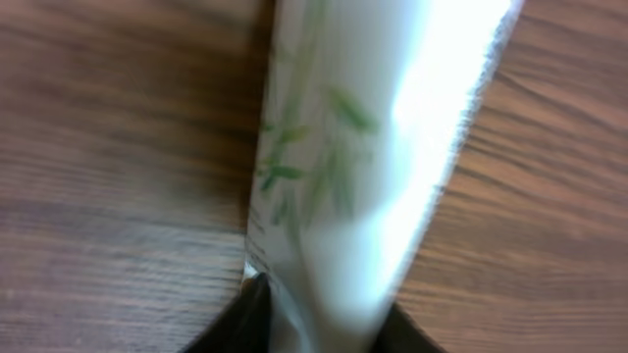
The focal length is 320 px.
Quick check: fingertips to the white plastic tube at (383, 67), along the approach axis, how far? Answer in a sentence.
Depth-wise, along the approach, the white plastic tube at (383, 67) lies in front of the fingers by 2.0 centimeters.

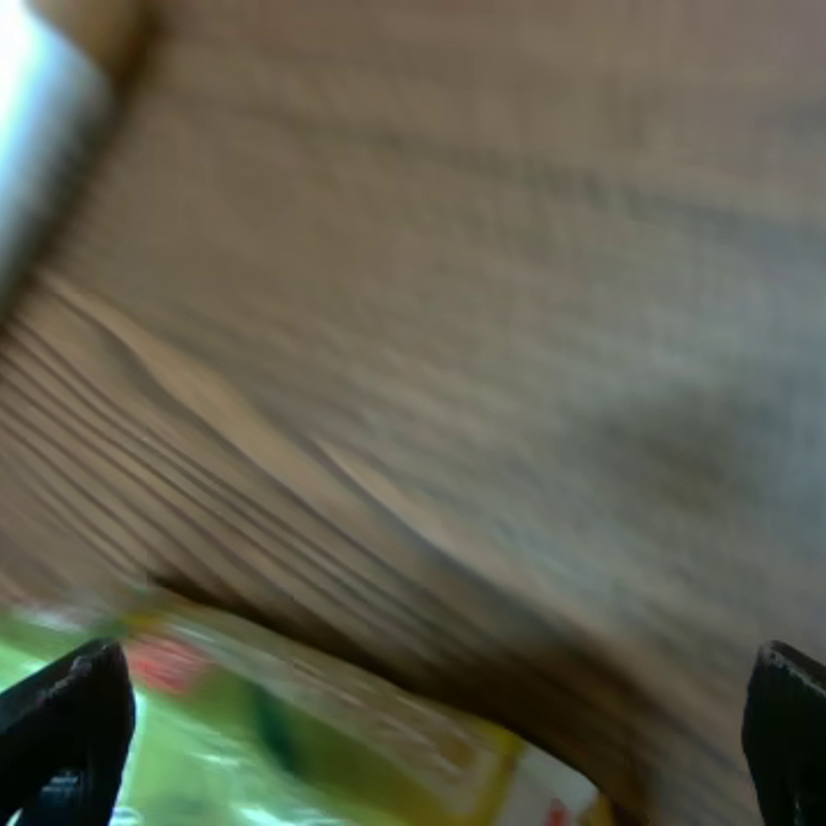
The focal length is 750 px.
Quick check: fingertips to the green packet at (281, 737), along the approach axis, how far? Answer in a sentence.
Depth-wise, along the approach, the green packet at (281, 737) lies in front of the fingers by 2.6 centimeters.

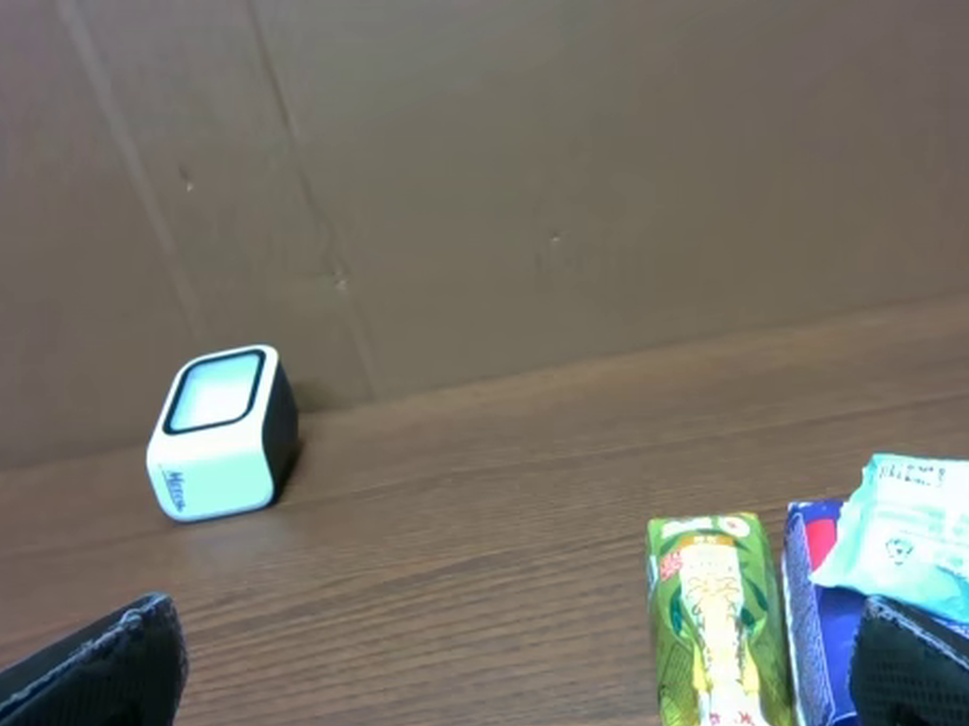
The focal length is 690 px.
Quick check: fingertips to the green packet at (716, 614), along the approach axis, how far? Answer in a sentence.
Depth-wise, along the approach, the green packet at (716, 614) lies in front of the fingers by 14.0 centimeters.

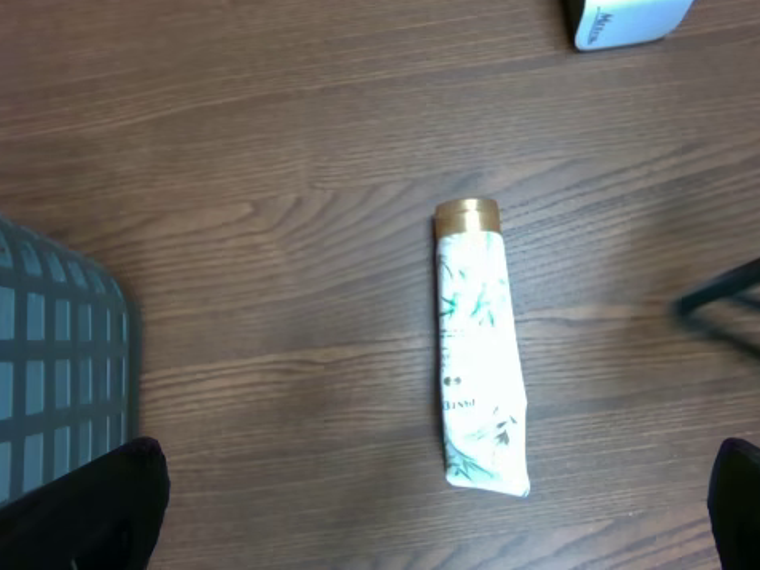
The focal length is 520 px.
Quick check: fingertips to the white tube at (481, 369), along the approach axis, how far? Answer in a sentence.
Depth-wise, along the approach, the white tube at (481, 369) lies in front of the fingers by 22.3 centimeters.

